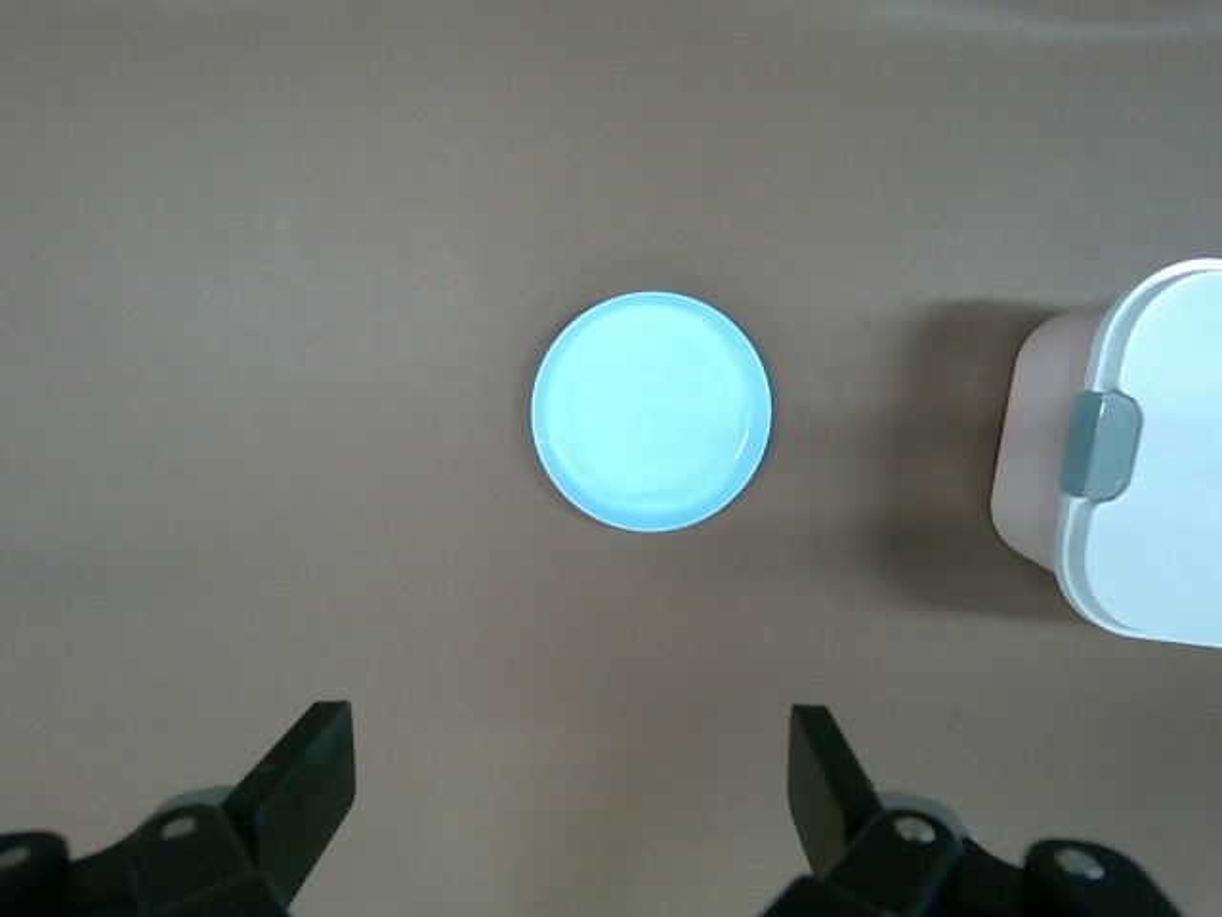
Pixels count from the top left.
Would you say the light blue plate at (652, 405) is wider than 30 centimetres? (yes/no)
No.
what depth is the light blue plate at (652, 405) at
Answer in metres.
0.587 metres.
